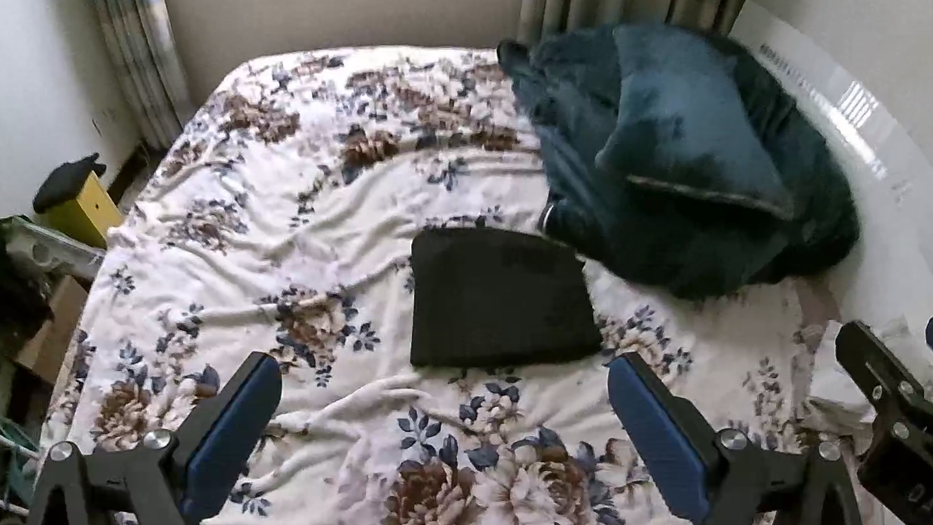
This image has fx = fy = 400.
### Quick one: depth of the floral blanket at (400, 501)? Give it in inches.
Depth: 18.6 in.

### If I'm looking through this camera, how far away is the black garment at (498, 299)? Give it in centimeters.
I'd estimate 67.4 cm.

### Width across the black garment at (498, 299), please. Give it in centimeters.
That'd be about 31.3 cm.

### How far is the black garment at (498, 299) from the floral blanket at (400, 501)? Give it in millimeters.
They're about 371 mm apart.

